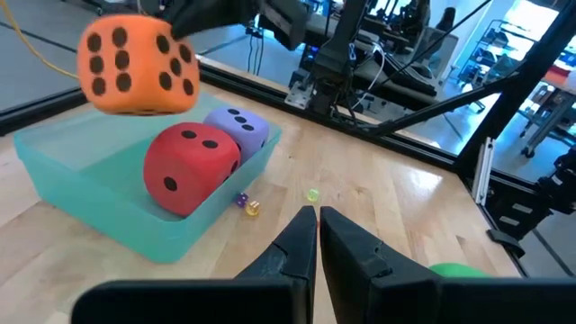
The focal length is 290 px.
Operator: To pick up the red die @ column 193, row 156, how wide is it across (mm)? A rough figure will do.
Robot: About 103 mm across.
Operator: Let me know the depth of the teal tray @ column 81, row 152. I need it in mm. A rough figure will do.
Robot: Close to 351 mm.
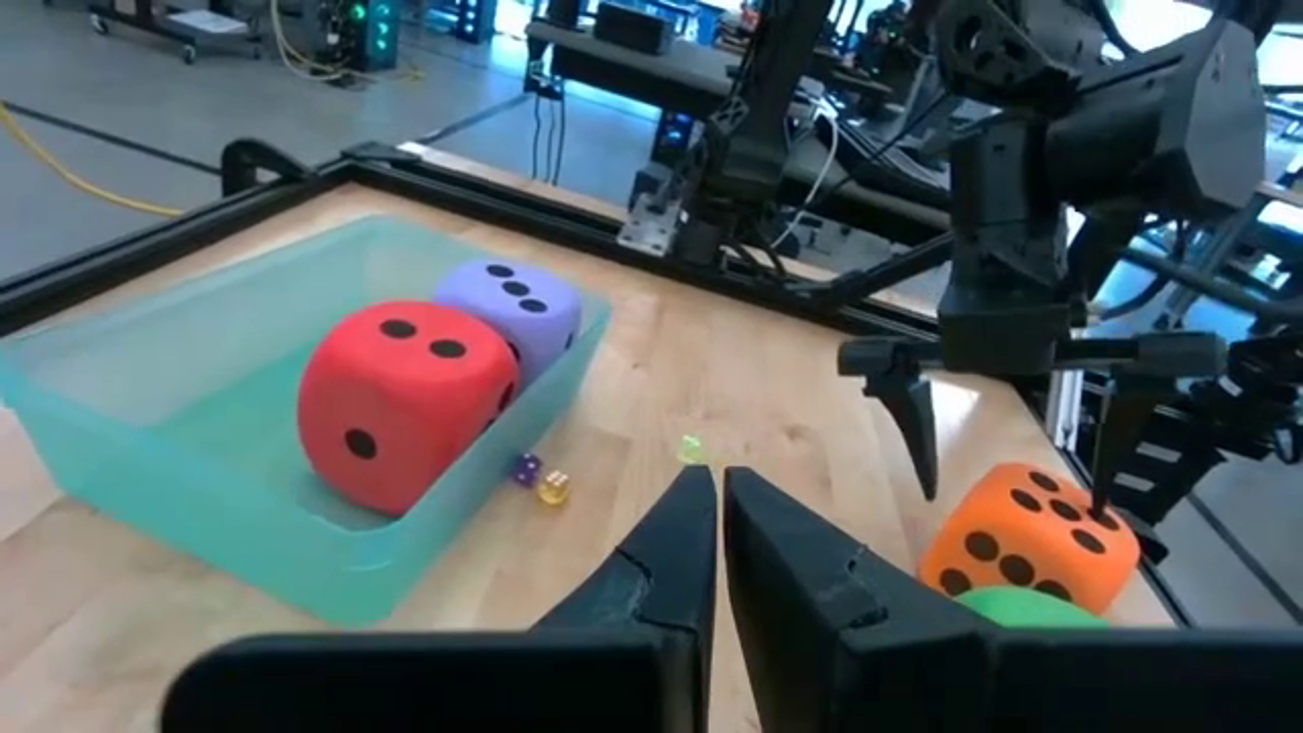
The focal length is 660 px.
Operator: Let me know the depth of the red die @ column 414, row 373. I need it in mm. A rough figure will do.
Robot: Close to 294 mm.
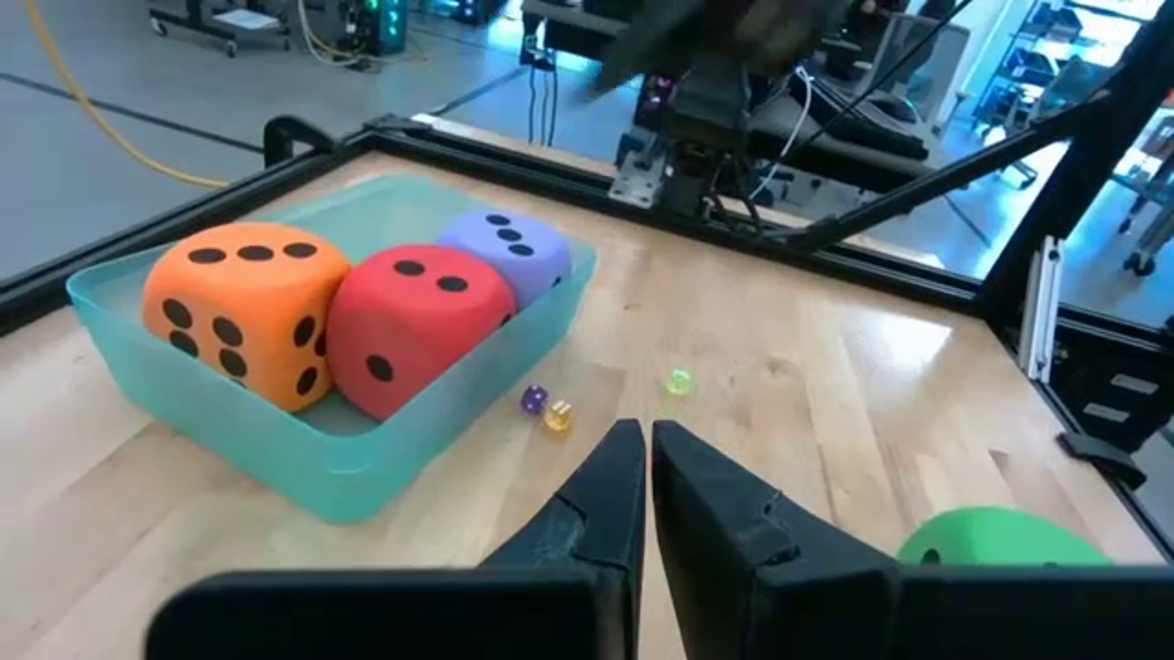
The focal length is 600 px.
Operator: Let me know the depth of the purple die @ column 536, row 395. I need it in mm. A rough figure will do.
Robot: Close to 373 mm.
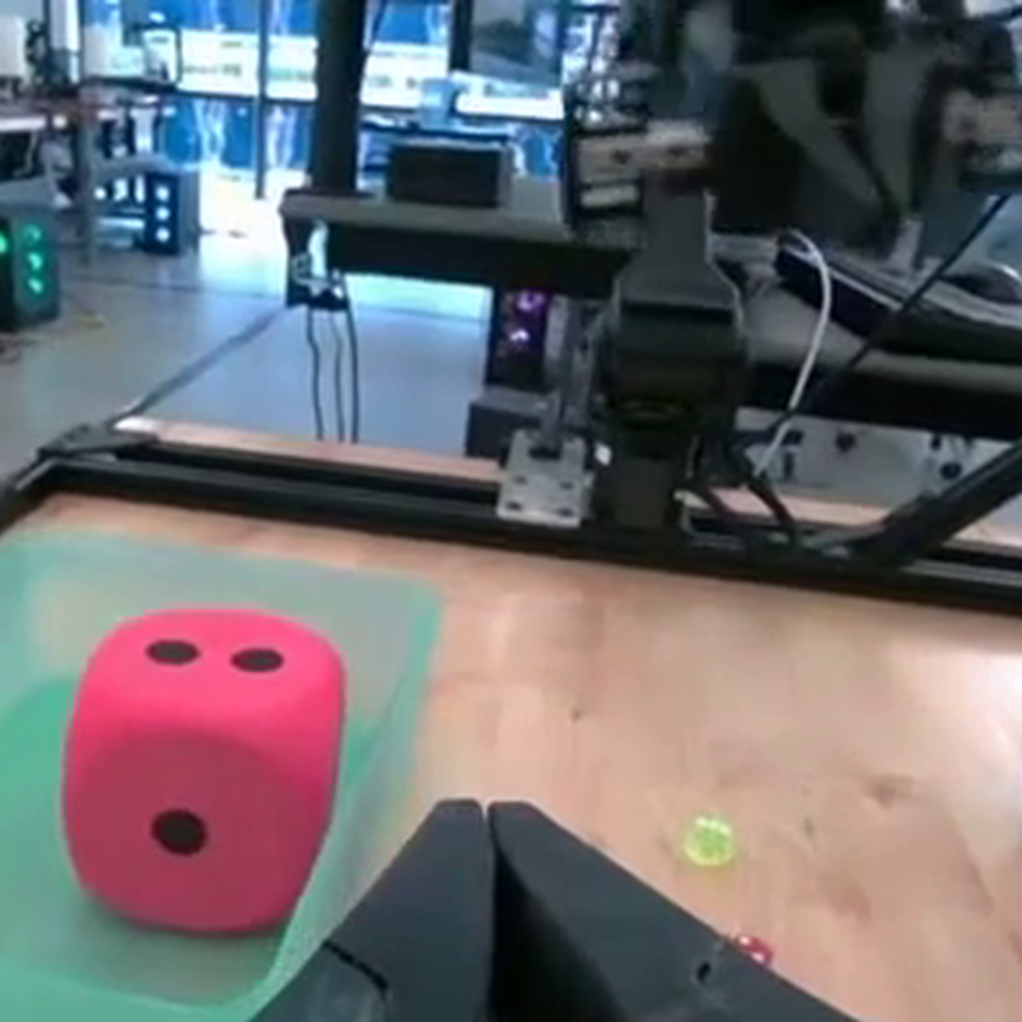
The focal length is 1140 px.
Operator: Let me know the depth of the red die @ column 208, row 712. I need it in mm. A rough figure will do.
Robot: Close to 325 mm.
